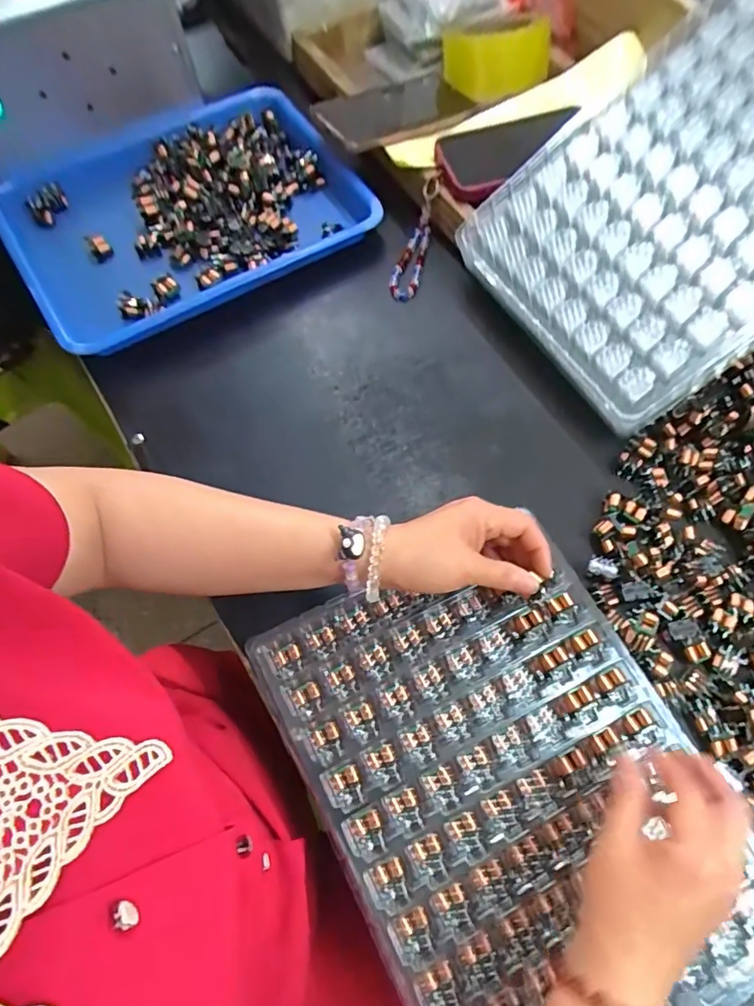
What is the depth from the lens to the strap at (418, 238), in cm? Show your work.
Edges: (430, 176), (400, 302)
Real size across the line of sight ≈ 13.1 cm
Apparent size = √((430 - 400)² + (302 - 176)²) = 130 px
Focal length ≈ 510 px
Depth = focal length · real size / apparent size = 510 · 13.1 / 130 = 51.4 cm
